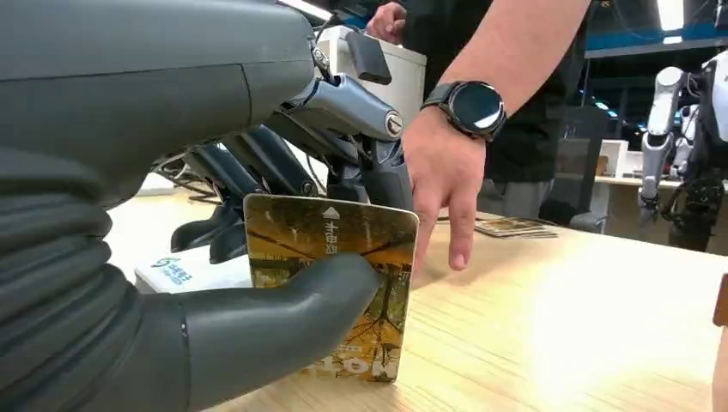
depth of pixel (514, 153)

Approx. 0.552 m.

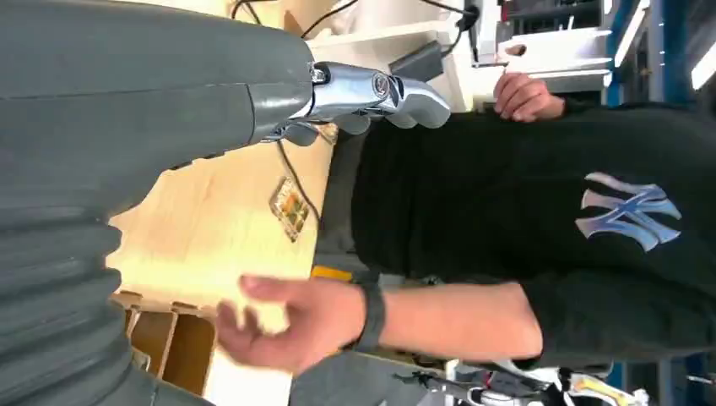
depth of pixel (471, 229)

Approx. 0.543 m.

